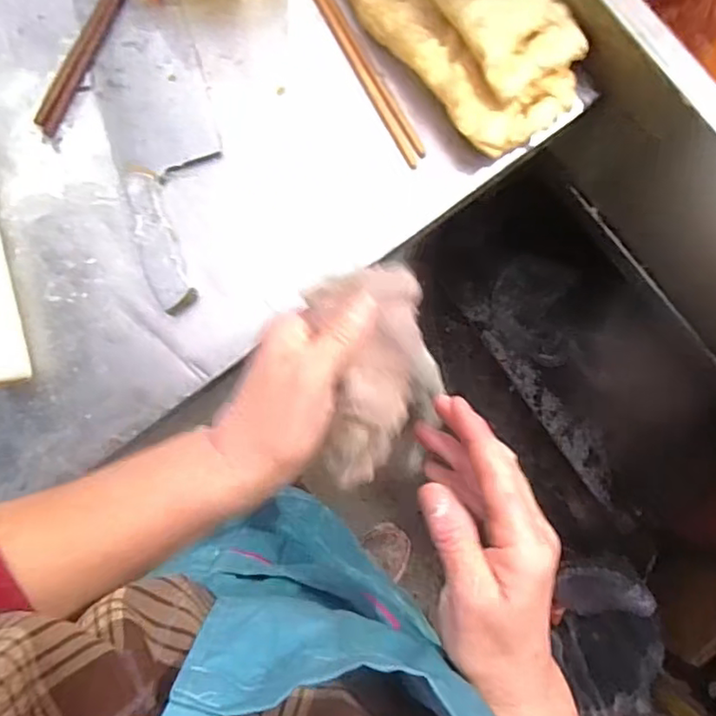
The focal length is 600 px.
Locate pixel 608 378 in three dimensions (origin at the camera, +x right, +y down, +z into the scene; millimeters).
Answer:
(444, 36, 1064)

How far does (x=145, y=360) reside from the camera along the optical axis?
1.540 feet

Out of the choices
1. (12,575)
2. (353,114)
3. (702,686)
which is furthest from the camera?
(702,686)

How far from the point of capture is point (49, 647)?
213 mm

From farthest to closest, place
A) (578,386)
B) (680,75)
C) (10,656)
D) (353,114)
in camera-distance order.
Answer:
(578,386) > (353,114) > (680,75) > (10,656)

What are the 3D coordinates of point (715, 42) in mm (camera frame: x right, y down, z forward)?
(345, -304, 568)

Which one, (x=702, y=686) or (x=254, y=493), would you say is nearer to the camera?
(x=254, y=493)

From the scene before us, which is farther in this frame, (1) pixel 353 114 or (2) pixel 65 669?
(1) pixel 353 114

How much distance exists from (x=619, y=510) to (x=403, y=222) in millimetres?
855

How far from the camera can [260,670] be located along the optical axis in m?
0.249

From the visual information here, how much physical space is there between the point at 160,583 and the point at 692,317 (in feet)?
1.847

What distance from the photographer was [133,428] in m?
0.465

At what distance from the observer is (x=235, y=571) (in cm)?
44.1

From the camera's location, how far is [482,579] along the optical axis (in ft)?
0.964

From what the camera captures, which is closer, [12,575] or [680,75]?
[12,575]

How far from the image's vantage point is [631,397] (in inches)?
41.14

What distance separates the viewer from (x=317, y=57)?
1.623 feet

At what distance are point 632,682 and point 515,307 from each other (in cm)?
62.7

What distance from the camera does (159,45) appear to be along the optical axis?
49.7 cm

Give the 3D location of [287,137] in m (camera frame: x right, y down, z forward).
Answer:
(-0.058, -0.183, 0.496)

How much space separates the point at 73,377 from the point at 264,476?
0.253m

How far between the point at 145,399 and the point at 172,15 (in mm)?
324

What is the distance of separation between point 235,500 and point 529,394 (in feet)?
2.930
